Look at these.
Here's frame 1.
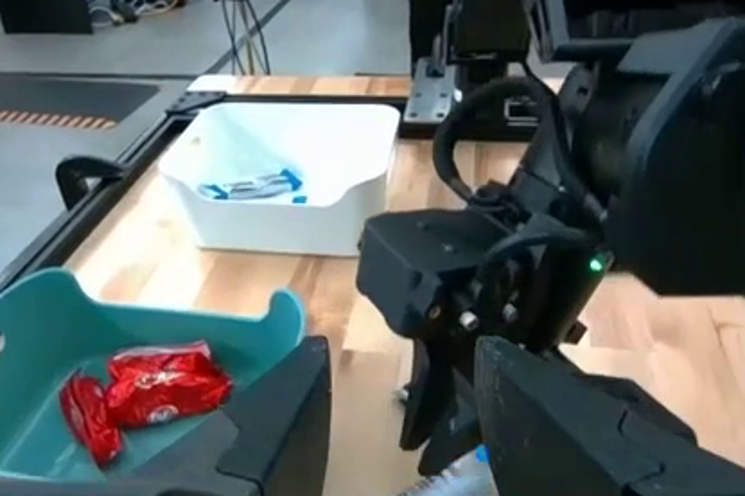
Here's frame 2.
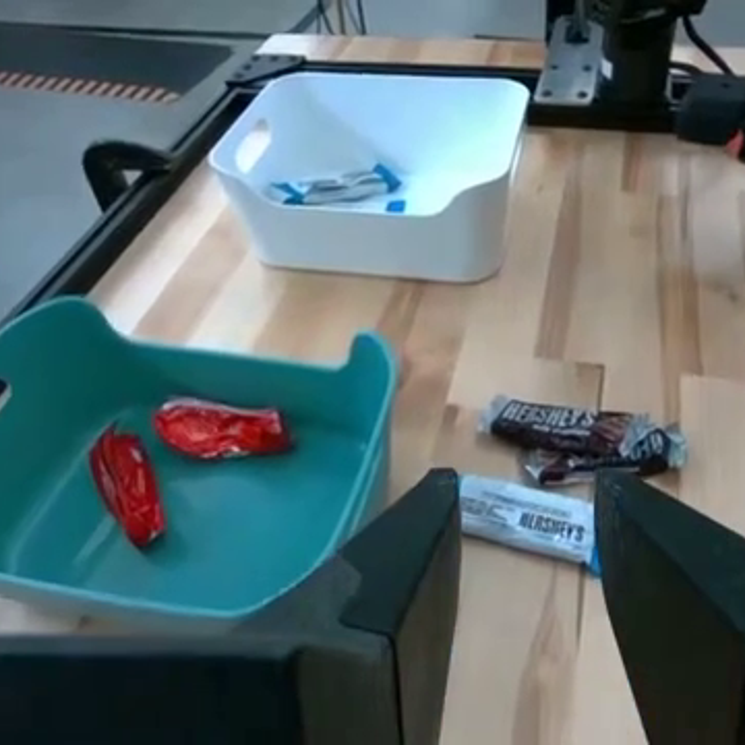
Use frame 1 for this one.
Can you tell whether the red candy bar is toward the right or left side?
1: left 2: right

1

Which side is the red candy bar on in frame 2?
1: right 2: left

2

